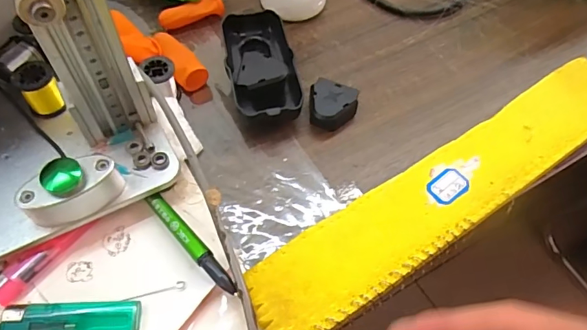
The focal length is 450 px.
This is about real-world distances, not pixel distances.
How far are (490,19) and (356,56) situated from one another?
134 mm

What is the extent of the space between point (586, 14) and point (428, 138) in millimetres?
228

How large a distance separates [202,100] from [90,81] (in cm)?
11.1

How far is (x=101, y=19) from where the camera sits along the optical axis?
0.247m

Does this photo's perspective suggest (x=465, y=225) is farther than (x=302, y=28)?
No

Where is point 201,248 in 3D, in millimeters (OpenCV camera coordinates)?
(-59, 53, 287)

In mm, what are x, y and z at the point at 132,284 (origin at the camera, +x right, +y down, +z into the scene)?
(-103, 76, 287)

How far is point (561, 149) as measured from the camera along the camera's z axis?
1.114 feet

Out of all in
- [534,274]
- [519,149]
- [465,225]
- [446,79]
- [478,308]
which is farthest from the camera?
[534,274]

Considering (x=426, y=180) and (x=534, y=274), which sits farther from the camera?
(x=534, y=274)

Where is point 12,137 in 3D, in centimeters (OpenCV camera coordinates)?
(-19.7, -1.9, 31.7)

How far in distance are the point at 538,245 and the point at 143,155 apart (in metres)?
1.006

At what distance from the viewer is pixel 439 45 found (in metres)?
0.411

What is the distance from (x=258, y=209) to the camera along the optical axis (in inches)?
12.53

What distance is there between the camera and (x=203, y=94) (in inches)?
14.80

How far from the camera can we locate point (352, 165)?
1.125ft

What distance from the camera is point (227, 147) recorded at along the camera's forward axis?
1.137 ft

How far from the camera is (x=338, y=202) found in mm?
326

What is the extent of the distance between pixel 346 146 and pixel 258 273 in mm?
126

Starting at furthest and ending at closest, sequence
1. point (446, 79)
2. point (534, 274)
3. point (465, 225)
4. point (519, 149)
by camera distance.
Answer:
point (534, 274) > point (446, 79) > point (519, 149) > point (465, 225)

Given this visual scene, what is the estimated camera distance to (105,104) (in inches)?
11.46

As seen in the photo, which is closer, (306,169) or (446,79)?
(306,169)

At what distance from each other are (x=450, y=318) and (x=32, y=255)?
0.830 ft
